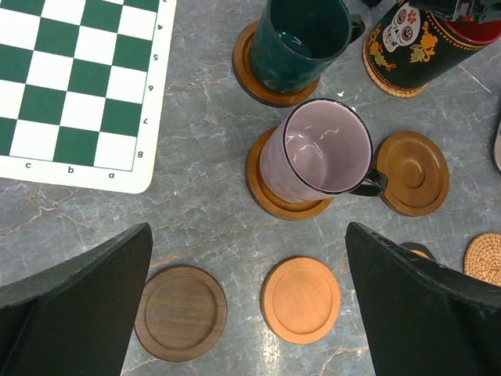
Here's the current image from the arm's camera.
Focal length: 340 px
Question: distance from fingertips to the dark brown coaster at (275, 99)? [metres] Use a full sentence.
Answer: The gap between the jaw tips and the dark brown coaster at (275, 99) is about 0.271 m.

Question: How far away from the fingertips is the woven coaster at (492, 258)? [metres] Use a full sentence.
Answer: Measured at the fingertips, my distance to the woven coaster at (492, 258) is 0.438 m.

Question: does the orange coaster at (301, 298) fall within 0.2 m of gripper tips
Answer: Nope

